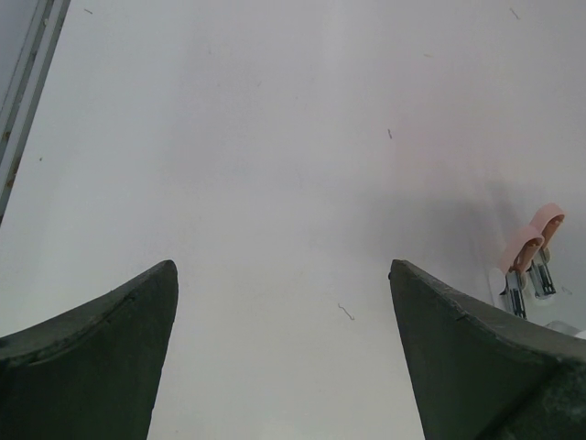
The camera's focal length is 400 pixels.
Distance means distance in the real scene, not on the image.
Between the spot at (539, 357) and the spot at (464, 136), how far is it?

18 inches

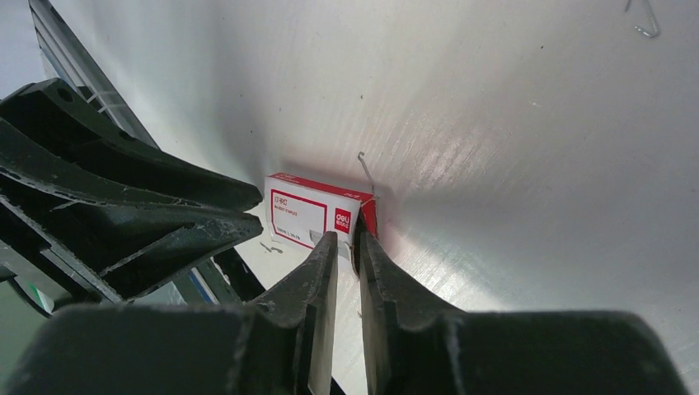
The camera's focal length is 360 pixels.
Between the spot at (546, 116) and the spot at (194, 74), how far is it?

9 inches

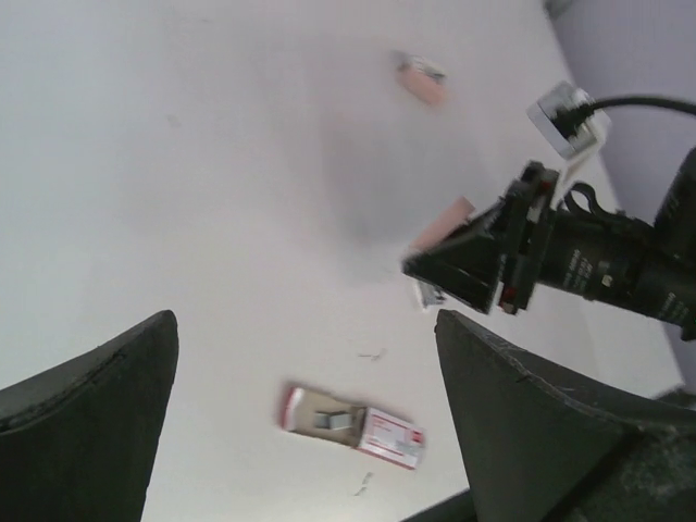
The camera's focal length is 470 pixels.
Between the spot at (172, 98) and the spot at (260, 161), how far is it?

4 inches

